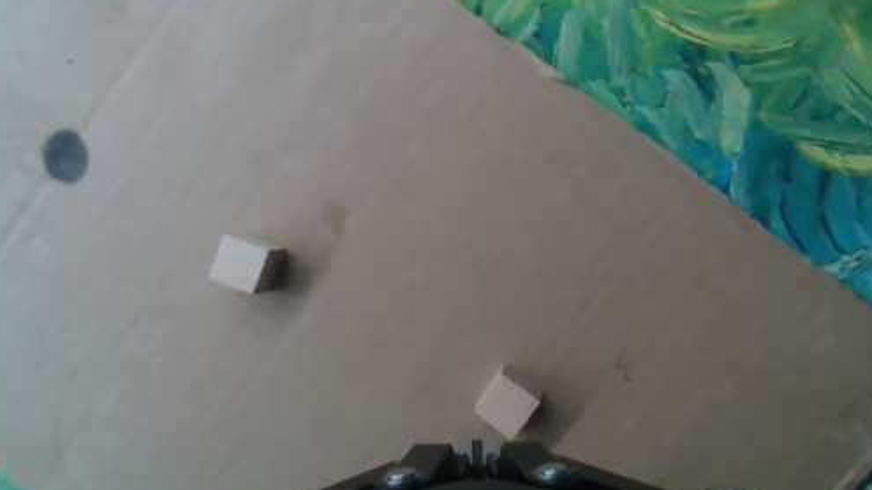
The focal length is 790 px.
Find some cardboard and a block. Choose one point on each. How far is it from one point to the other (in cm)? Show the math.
Cardboard: at (303, 110), depth ~ 34.1 cm
Block: at (249, 259), depth ~ 32.4 cm
Difference across the image ~ 6.6 cm
Depth difference = 34.1 - 32.4 = 1.7 cm
Total distance = sqrt(difference across the image**2 + depth difference**2) = sqrt(6.6**2 + 1.7**2) = 6.8 cm
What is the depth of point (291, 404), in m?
0.343
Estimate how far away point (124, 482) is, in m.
0.351
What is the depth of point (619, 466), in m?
0.330
